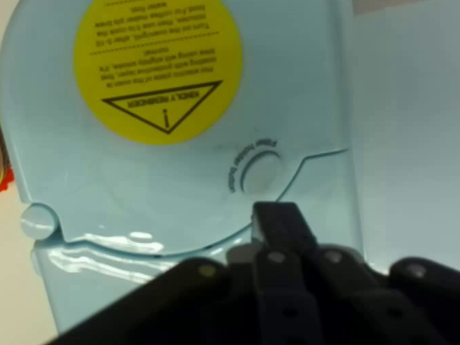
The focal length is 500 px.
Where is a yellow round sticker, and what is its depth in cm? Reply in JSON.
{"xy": [159, 45], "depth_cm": 19.0}
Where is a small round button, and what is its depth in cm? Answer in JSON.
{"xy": [262, 171], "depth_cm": 19.9}
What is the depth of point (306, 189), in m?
0.200
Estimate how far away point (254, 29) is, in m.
0.187
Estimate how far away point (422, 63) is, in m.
0.192
